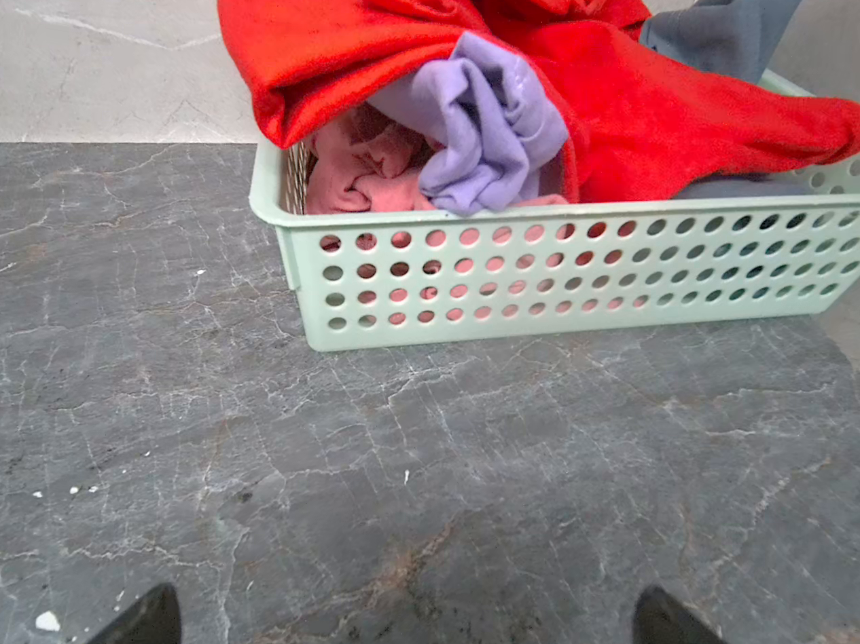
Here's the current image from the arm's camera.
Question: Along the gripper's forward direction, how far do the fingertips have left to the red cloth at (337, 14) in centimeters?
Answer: About 14.0cm.

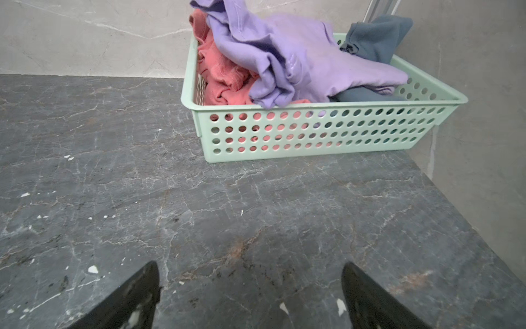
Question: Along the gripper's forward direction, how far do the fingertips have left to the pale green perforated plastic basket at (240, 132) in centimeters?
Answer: About 13.6cm.

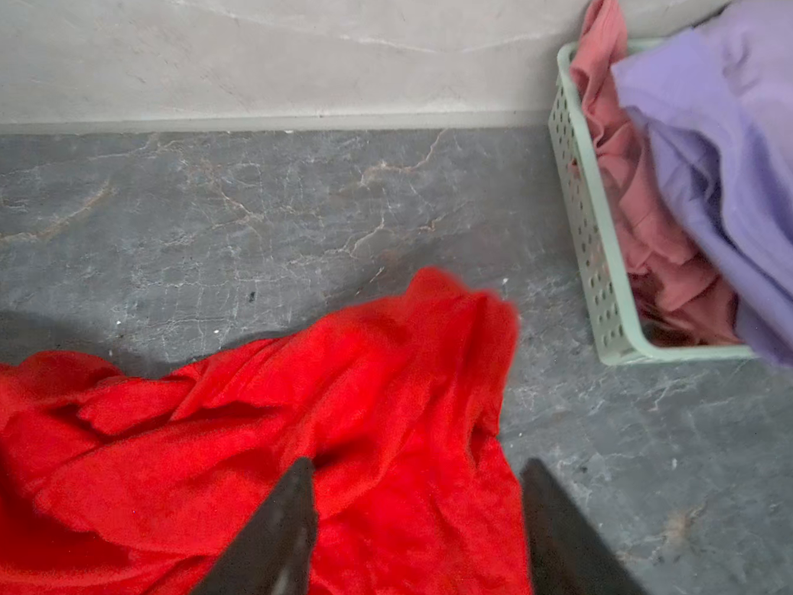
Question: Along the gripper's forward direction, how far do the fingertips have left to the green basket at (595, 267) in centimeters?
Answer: About 21.2cm.

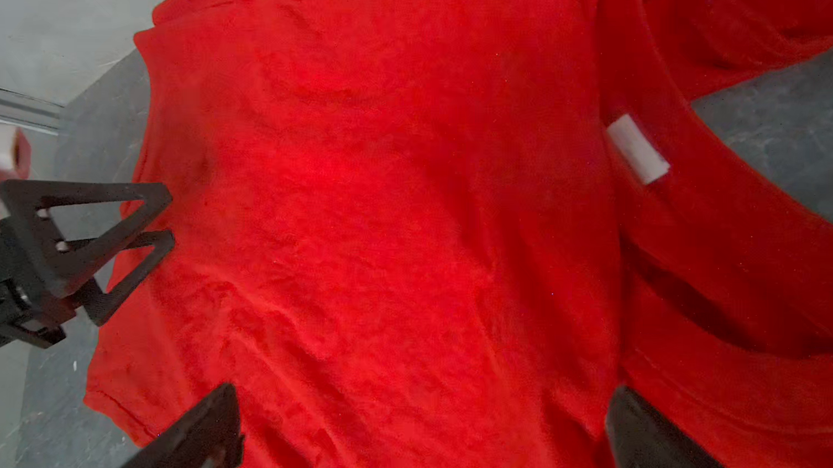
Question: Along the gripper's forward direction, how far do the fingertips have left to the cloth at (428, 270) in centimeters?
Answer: About 9.1cm.

